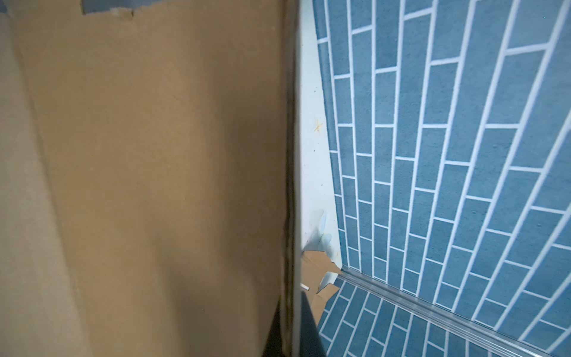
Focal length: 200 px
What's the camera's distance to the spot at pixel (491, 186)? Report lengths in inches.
13.7 inches
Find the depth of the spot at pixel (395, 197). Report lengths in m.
0.465 meters
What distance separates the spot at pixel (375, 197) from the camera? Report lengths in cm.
49.7 centimeters
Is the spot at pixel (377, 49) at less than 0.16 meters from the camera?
nope
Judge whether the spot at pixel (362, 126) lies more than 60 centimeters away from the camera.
nope
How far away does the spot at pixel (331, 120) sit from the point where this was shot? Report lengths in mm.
463 millimeters
